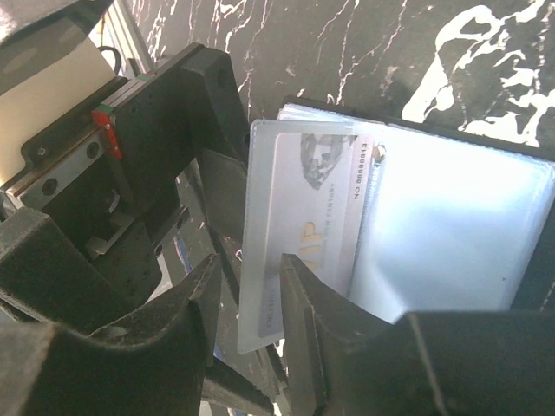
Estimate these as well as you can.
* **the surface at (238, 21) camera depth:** 26.7 centimeters
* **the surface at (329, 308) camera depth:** 8.7 centimeters
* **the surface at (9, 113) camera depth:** 11.2 centimeters
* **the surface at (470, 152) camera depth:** 13.2 centimeters
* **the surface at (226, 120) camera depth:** 16.1 centimeters
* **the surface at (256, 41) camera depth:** 24.9 centimeters
